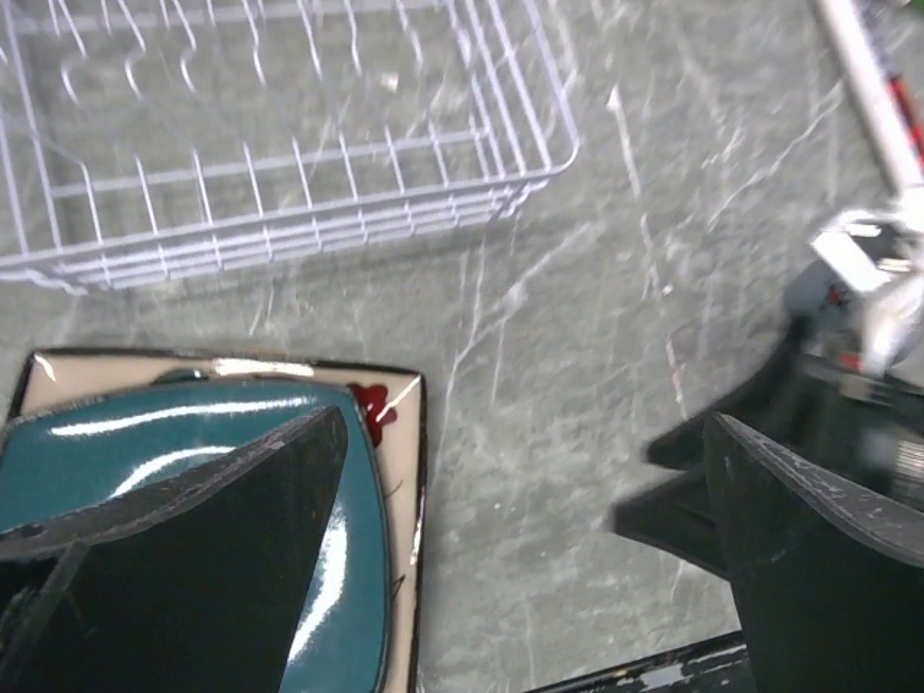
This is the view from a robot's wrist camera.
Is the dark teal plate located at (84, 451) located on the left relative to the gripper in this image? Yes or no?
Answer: Yes
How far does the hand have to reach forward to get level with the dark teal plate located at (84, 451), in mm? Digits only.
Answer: 73
